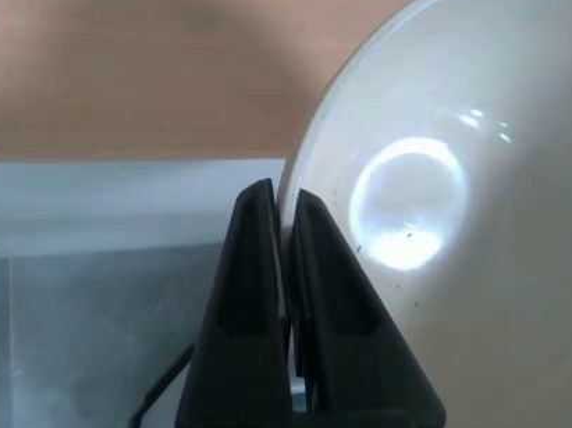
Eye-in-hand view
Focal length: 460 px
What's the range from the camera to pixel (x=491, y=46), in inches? 5.6 inches
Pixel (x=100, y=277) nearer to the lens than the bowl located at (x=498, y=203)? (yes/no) No
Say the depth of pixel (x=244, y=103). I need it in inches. 8.1 inches
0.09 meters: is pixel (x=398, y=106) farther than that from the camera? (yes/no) Yes
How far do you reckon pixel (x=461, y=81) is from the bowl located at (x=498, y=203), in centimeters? 5.5 centimeters
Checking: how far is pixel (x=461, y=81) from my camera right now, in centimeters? 15.6 centimeters
